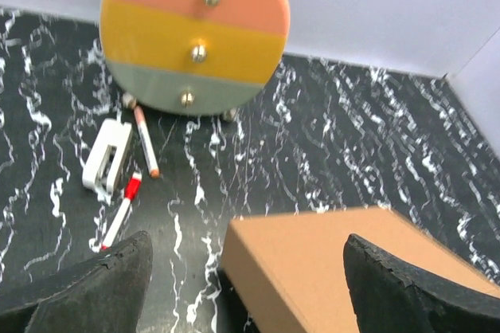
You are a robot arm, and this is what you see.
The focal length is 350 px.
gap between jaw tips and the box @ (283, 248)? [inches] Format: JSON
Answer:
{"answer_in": 8.5}
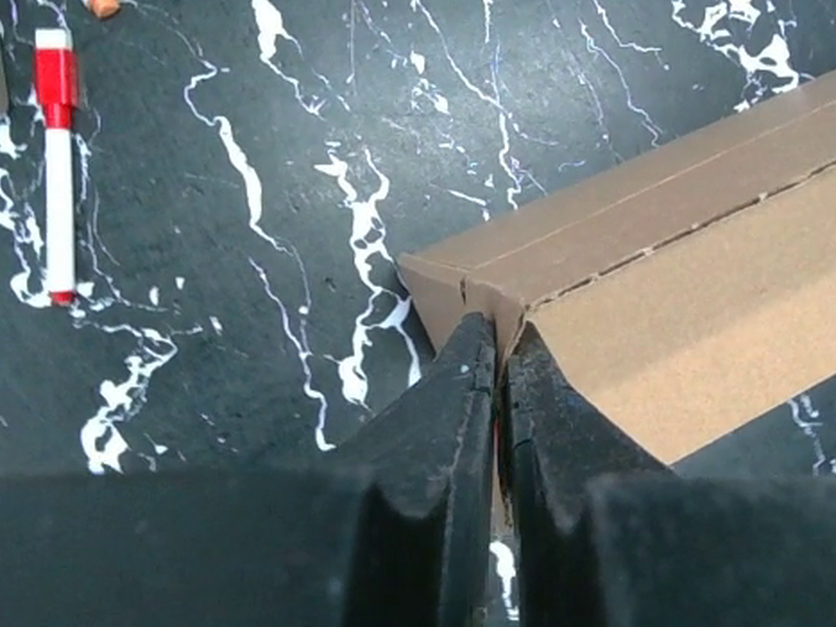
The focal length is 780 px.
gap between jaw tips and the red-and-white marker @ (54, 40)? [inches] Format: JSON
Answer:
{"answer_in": 10.4}
